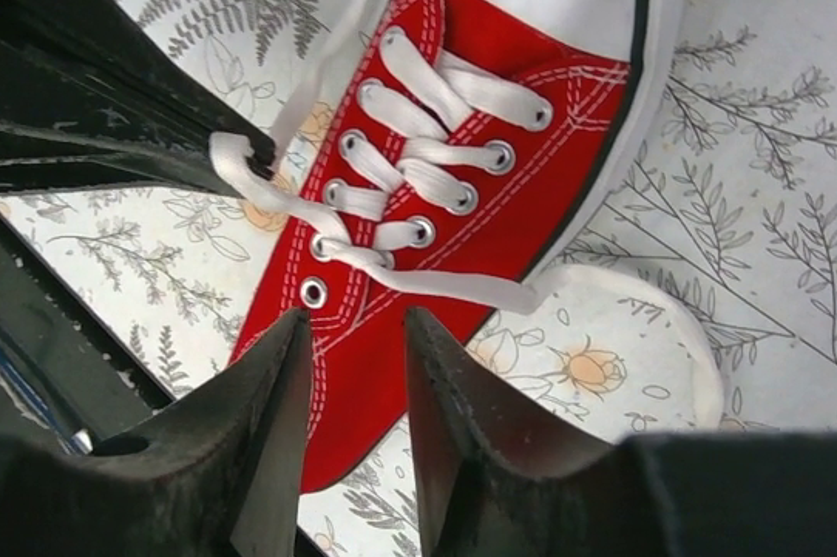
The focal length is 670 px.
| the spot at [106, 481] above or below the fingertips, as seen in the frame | below |
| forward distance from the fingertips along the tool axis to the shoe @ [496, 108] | 6.6 centimeters |
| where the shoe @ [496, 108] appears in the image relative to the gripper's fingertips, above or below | above |
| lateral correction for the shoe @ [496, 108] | right |
